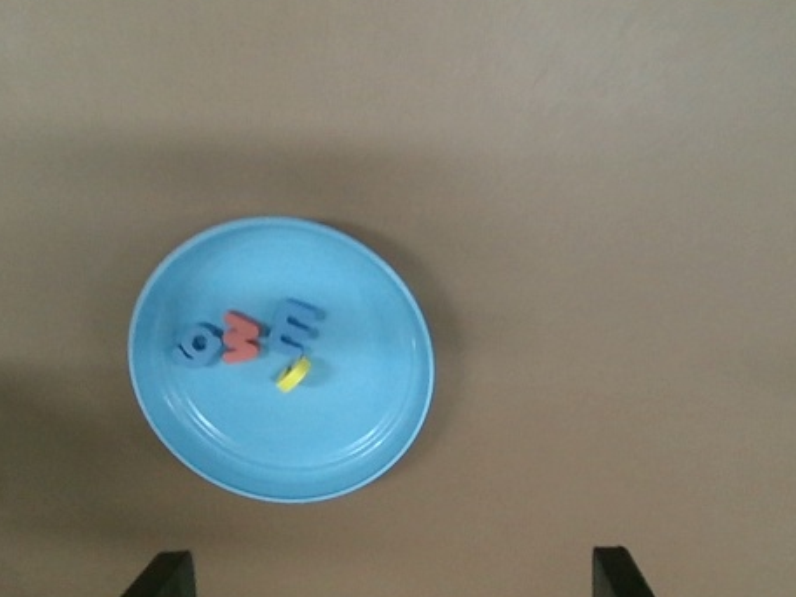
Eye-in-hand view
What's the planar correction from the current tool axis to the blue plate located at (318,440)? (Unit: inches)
left: 2.8 in and down: 2.6 in
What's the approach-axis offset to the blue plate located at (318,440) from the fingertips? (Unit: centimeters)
30.3 cm
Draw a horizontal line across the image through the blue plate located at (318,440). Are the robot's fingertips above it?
no
